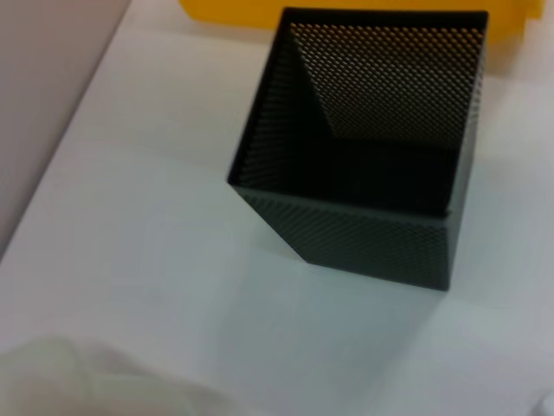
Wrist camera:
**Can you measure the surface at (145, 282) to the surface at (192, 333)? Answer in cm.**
4.3 cm.

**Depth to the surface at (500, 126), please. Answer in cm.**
26.2 cm.

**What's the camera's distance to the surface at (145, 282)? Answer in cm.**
29.8 cm.

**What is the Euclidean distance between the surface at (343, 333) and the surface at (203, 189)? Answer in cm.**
11.6 cm.

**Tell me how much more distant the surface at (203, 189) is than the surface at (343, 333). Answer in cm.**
5.4 cm.

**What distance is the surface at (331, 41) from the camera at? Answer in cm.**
20.2 cm.

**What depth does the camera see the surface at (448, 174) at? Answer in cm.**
25.9 cm.

